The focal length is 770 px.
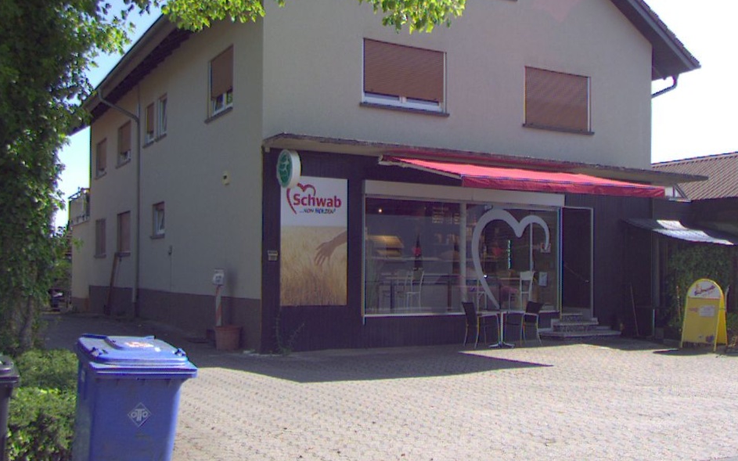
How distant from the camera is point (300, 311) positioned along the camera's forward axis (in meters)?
13.9

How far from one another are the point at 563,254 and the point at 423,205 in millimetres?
4852

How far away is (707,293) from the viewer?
1544 centimetres

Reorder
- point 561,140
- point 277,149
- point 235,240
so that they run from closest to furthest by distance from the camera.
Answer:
point 277,149
point 235,240
point 561,140

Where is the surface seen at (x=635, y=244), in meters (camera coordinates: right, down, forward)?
(6.24, 0.33, 18.41)

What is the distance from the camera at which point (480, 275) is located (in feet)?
63.5

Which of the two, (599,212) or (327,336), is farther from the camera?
(599,212)

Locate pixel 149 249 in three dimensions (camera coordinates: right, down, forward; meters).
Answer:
(-5.76, 0.47, 19.95)

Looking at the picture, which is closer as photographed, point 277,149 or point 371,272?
point 277,149

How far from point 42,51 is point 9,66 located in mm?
393

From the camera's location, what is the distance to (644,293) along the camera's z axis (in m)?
18.5

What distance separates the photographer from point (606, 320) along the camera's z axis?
17936 millimetres

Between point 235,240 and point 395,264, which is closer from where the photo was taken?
point 235,240

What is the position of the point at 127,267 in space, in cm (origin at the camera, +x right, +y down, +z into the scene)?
(-705, 102, 2210)

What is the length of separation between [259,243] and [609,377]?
6.16m

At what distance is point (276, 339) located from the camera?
13539 millimetres

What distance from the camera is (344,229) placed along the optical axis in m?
14.5

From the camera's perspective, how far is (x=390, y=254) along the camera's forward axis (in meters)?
20.3

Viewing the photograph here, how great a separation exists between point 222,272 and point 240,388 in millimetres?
5920

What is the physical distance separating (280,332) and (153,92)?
351 inches

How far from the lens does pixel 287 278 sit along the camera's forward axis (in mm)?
13757

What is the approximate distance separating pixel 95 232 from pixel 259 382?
18.7 m

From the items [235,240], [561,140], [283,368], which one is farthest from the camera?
[561,140]
